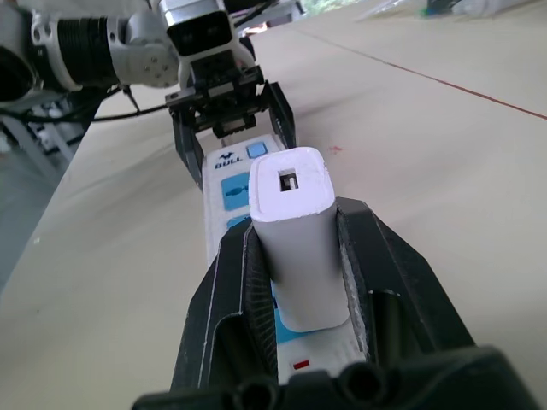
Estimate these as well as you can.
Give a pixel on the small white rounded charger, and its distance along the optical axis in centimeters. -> x=296, y=243, 8.6 centimetres
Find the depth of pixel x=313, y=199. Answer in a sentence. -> The estimated depth of pixel x=313, y=199 from the camera is 8.6 centimetres.
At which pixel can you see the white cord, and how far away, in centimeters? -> I can't find the white cord in this picture.
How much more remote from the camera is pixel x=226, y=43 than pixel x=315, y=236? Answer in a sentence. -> Taking pixel x=315, y=236 as the reference, pixel x=226, y=43 is farther away by 14.7 centimetres.
